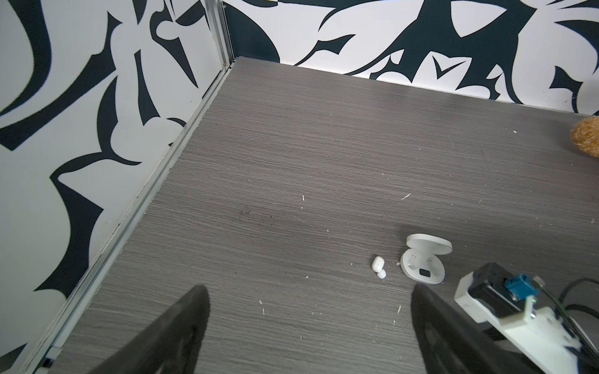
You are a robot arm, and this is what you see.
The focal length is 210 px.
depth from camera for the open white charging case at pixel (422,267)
30.2 centimetres.
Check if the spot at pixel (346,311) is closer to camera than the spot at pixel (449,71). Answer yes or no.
Yes.
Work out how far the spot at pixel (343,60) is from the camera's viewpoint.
58.5 centimetres.
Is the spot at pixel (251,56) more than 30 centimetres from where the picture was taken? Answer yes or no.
Yes.
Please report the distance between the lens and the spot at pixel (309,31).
54.3 centimetres.
